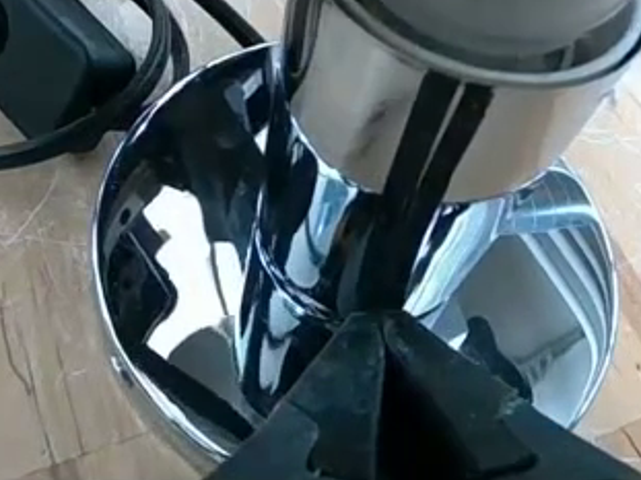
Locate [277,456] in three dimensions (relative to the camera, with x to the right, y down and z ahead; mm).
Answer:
(-4, 20, 63)

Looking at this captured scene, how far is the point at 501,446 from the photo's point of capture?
0.214 feet

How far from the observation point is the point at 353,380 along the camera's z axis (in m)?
0.081

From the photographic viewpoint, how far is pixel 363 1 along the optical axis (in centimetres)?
7.7

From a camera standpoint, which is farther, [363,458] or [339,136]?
[339,136]

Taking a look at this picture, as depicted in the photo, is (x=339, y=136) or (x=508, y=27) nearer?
(x=508, y=27)

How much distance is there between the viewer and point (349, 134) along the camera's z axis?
9.2cm

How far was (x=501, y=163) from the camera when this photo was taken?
93mm

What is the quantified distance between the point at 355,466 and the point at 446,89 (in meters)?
0.044

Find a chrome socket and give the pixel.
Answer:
[186,262]

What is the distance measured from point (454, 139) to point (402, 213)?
0.057ft

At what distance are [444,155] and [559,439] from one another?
0.039 metres

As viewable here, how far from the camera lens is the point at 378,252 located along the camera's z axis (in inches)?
4.31

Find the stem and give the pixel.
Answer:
(330, 198)

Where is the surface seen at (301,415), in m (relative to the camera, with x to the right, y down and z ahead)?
(-0.002, 0.019, 0.071)

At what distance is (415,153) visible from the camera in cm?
9.1

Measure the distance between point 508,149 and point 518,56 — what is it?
1.5 centimetres

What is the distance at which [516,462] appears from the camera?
0.204 ft
